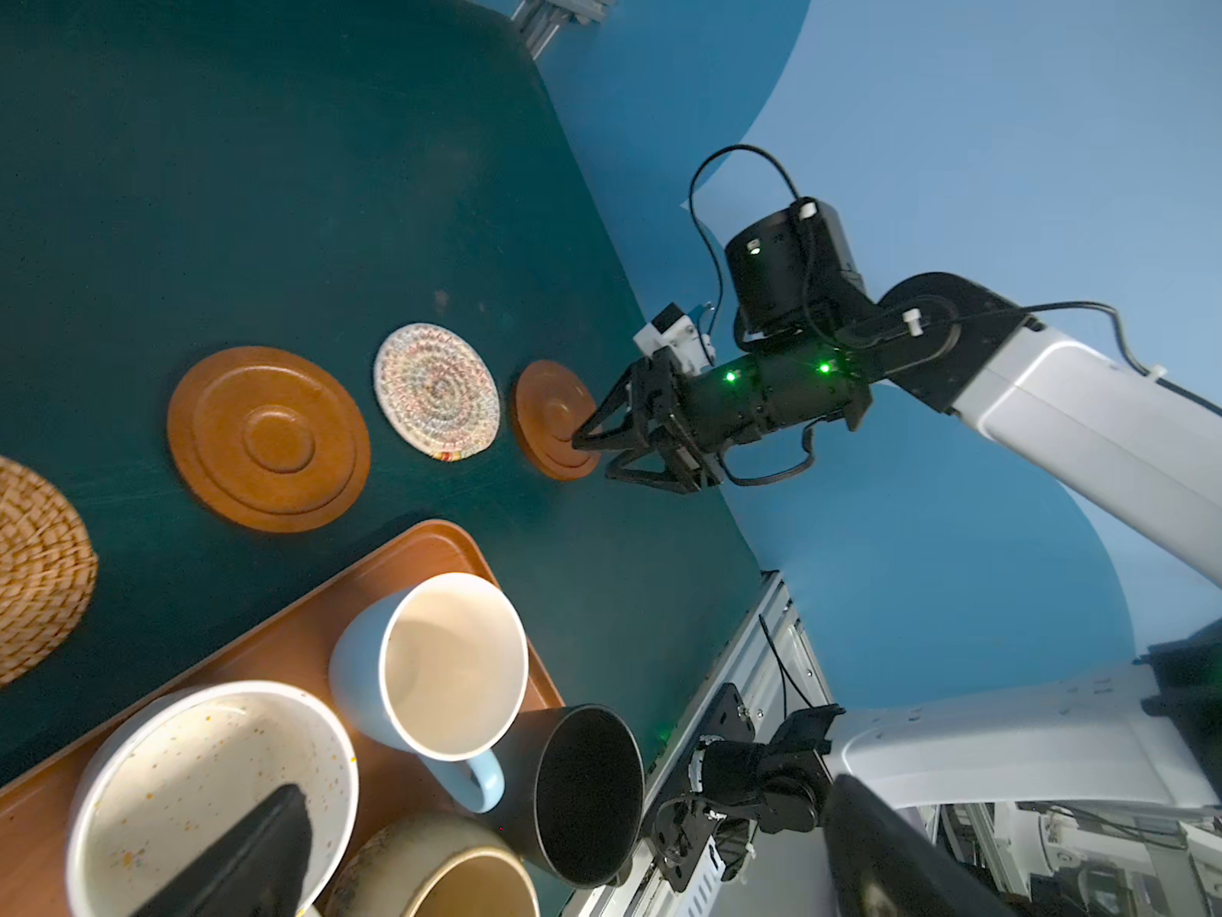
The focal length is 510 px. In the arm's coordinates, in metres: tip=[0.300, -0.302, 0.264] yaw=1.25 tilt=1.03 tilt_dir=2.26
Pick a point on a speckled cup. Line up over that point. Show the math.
Speckled cup: at (217, 743)
Where the gripper would land: (245, 741)
Offset right in the image ≈ -0.013 m
Offset up in the image ≈ 0.000 m
Image right, in the arm's axes = (cos(yaw), sin(yaw)) = (cos(1.25), sin(1.25)) = (0.315, 0.949)
Image up, in the arm's axes = (-sin(yaw), cos(yaw)) = (-0.949, 0.315)
Move = offset right × image right + offset up × image up = -0.013 × (0.315, 0.949) + 0.000 × (-0.949, 0.315) = (-0.004, -0.012) m
Goal = tip + move = (0.300, -0.302) + (-0.004, -0.012) = (0.296, -0.314) m
Distance to move = √((-0.004)² + (-0.012)²) = 0.013 m
Lined up before moving (within 0.02 m)? 0.013 < 0.02, so yes
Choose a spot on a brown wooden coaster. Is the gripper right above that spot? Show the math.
Brown wooden coaster: at (268, 431)
Where the gripper would land: (245, 741)
Offset right in the image ≈ -0.017 m (as if seen from straight overhead; perspective puts the point's pixel right of the landing spot)
Offset up in the image ≈ 0.159 m
Image right, in the arm's axes = (cos(yaw), sin(yaw)) = (cos(1.25), sin(1.25)) = (0.315, 0.949)
Image up, in the arm's axes = (-sin(yaw), cos(yaw)) = (-0.949, 0.315)
Move = offset right × image right + offset up × image up = -0.017 × (0.315, 0.949) + 0.159 × (-0.949, 0.315) = (-0.156, 0.034) m
Goal = tip + move = (0.300, -0.302) + (-0.156, 0.034) = (0.144, -0.268) m
Distance to move = √((-0.156)² + 0.034²) = 0.160 m
Lined up (within 0.02 m)? 0.160 ≥ 0.02, so no
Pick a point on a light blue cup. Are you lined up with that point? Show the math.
Light blue cup: at (431, 663)
Where the gripper would land: (245, 741)
Offset right in the image ≈ 0.092 m
Offset up in the image ≈ 0.038 m
Image right, in the arm's axes = (cos(yaw), sin(yaw)) = (cos(1.25), sin(1.25)) = (0.315, 0.949)
Image up, in the arm's axes = (-sin(yaw), cos(yaw)) = (-0.949, 0.315)
Move = offset right × image right + offset up × image up = 0.092 × (0.315, 0.949) + 0.038 × (-0.949, 0.315) = (-0.007, 0.099) m
Goal = tip + move = (0.300, -0.302) + (-0.007, 0.099) = (0.293, -0.203) m
Distance to move = √((-0.007)² + 0.099²) = 0.099 m
Lined up (within 0.02 m)? 0.099 ≥ 0.02, so no
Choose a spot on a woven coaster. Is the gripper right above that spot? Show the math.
Woven coaster: at (436, 393)
Where the gripper would land: (245, 741)
Offset right in the image ≈ 0.087 m
Offset up in the image ≈ 0.223 m
Image right, in the arm's axes = (cos(yaw), sin(yaw)) = (cos(1.25), sin(1.25)) = (0.315, 0.949)
Image up, in the arm's axes = (-sin(yaw), cos(yaw)) = (-0.949, 0.315)
Move = offset right × image right + offset up × image up = 0.087 × (0.315, 0.949) + 0.223 × (-0.949, 0.315) = (-0.184, 0.153) m
Goal = tip + move = (0.300, -0.302) + (-0.184, 0.153) = (0.116, -0.149) m
Distance to move = √((-0.184)² + 0.153²) = 0.239 m
Lined up (within 0.02 m)? 0.239 ≥ 0.02, so no
